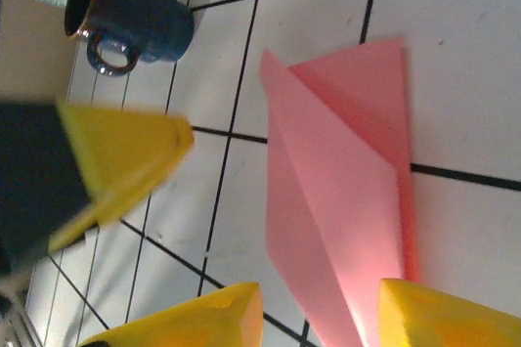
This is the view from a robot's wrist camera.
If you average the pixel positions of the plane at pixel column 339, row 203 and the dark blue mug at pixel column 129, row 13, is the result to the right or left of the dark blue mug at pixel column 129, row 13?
right
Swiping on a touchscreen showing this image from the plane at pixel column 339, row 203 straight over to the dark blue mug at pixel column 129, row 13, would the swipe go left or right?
left
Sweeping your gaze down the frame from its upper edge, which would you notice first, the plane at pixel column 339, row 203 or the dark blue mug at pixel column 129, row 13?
the dark blue mug
